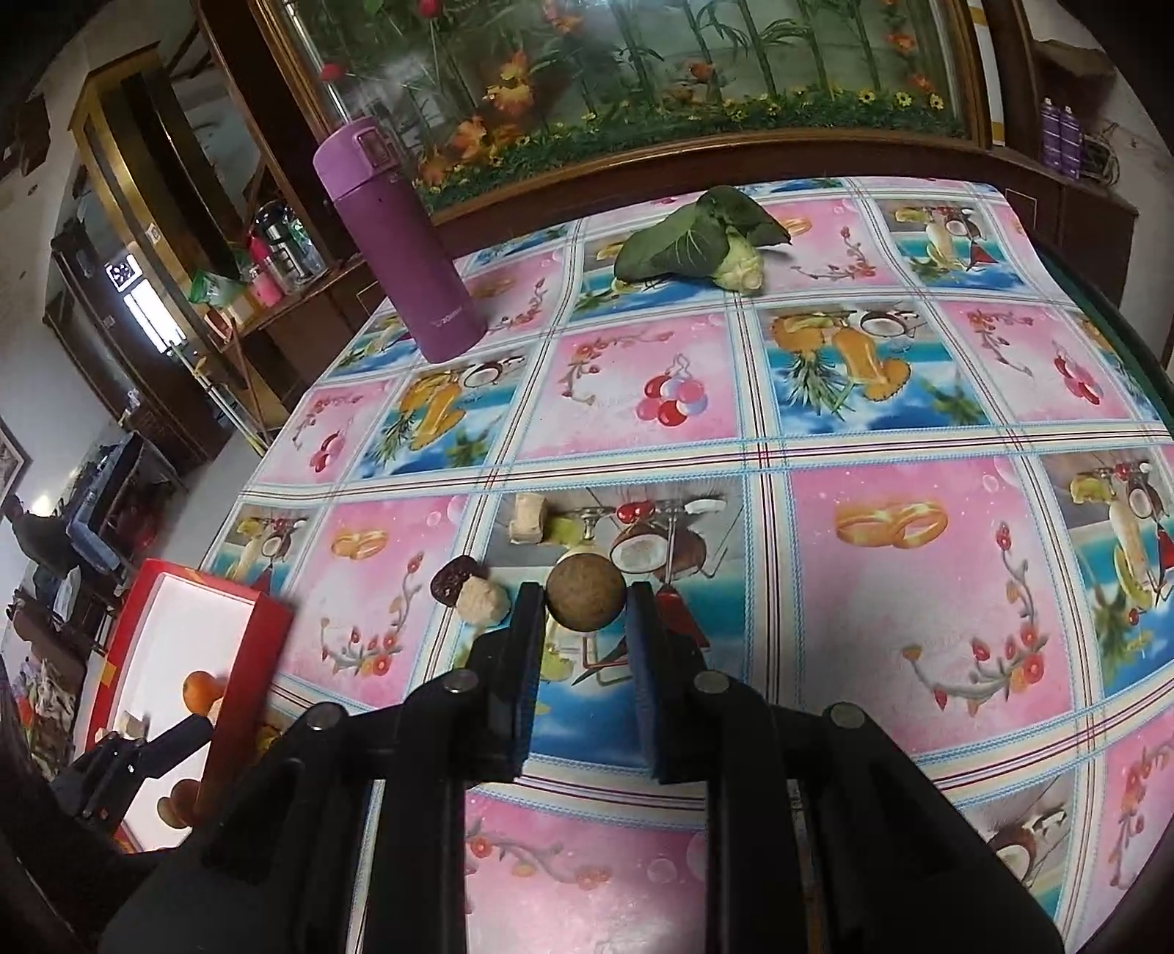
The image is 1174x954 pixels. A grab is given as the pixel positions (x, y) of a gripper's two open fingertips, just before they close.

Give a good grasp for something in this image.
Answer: [[503, 528], [572, 527]]

